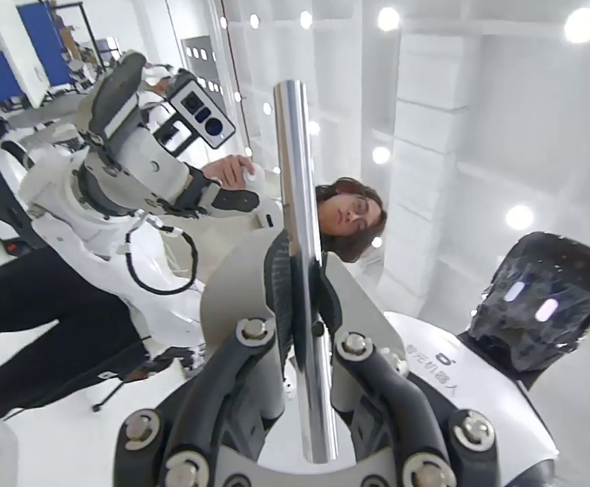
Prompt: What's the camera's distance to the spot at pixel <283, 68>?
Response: 577.2 cm.

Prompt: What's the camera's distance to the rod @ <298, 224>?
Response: 12.5 cm.

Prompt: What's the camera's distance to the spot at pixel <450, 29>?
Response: 335.3 cm.

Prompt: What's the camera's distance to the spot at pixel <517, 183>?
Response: 338.3 cm.

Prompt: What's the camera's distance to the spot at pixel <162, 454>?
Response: 6.8 cm.

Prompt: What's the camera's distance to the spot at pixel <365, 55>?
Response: 430.8 cm.

